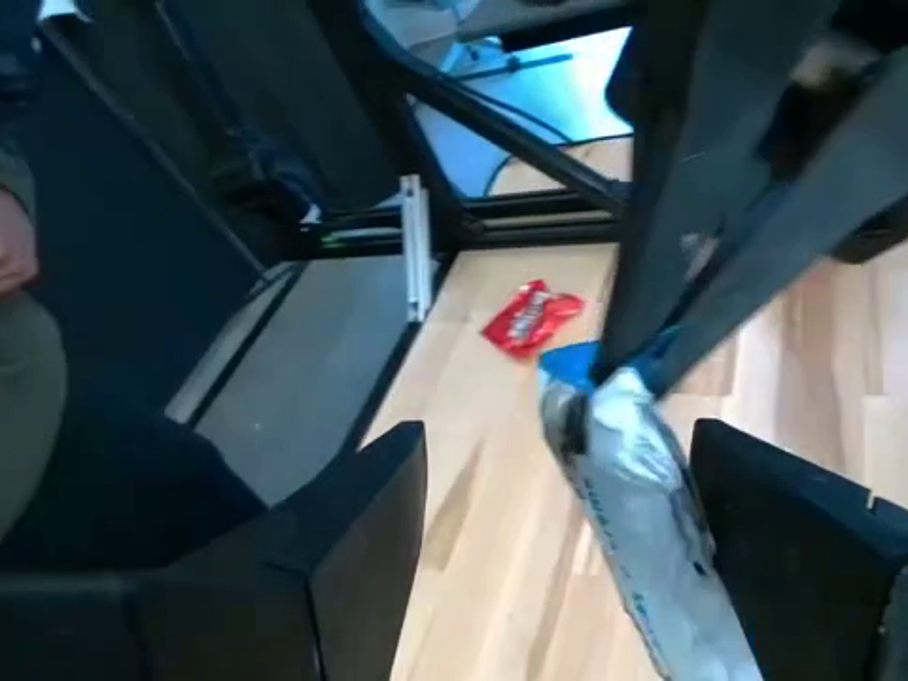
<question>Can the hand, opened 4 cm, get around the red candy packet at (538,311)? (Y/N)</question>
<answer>N</answer>
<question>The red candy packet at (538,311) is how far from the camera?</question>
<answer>58.9 cm</answer>
